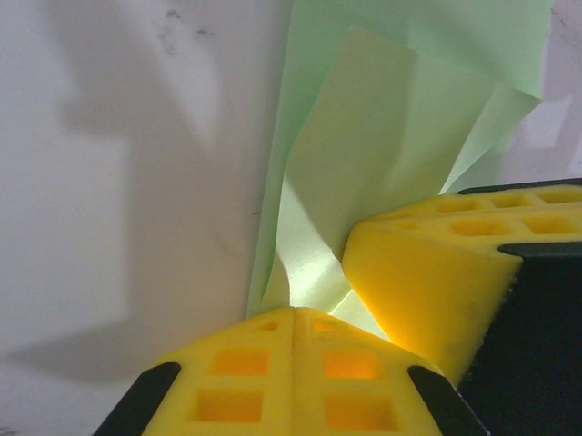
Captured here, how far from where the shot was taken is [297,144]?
0.253 feet

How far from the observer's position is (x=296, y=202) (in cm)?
8.1

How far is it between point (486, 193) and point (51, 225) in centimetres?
10.1

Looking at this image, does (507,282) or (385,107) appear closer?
(507,282)

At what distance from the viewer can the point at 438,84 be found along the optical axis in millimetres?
95

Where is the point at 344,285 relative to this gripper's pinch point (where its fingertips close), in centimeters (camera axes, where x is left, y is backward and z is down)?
(-1.4, -0.3, -1.1)

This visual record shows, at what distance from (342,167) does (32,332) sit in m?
0.069

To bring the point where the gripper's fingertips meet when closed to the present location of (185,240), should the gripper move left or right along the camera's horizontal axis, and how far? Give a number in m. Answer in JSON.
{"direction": "left", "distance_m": 0.022}

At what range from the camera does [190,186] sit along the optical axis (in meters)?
0.068

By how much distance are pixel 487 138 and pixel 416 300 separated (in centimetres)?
7.1

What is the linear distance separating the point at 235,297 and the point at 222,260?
0.010 meters

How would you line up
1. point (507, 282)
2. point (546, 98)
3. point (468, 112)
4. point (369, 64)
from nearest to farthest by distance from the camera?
1. point (507, 282)
2. point (369, 64)
3. point (468, 112)
4. point (546, 98)

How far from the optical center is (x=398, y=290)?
78 mm

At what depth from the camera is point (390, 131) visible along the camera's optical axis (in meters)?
0.089

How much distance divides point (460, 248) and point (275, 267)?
4.0 centimetres

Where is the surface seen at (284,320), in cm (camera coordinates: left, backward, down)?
(0.1, -8.1, 2.4)

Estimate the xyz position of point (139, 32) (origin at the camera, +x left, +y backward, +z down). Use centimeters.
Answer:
(2.4, -5.6, -2.9)

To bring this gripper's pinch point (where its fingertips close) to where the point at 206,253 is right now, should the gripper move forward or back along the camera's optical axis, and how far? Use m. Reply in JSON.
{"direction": "back", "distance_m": 0.021}

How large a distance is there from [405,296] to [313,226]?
1.03 inches

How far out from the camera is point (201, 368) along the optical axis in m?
0.062

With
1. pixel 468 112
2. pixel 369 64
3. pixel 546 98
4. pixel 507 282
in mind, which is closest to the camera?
pixel 507 282

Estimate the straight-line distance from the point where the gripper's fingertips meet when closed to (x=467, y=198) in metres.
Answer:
0.058

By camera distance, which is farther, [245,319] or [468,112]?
[468,112]

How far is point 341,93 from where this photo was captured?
7.9 cm

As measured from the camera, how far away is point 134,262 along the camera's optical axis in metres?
0.066

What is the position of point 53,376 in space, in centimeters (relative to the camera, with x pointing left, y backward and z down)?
(4.3, -6.4, 2.9)

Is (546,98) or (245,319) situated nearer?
(245,319)
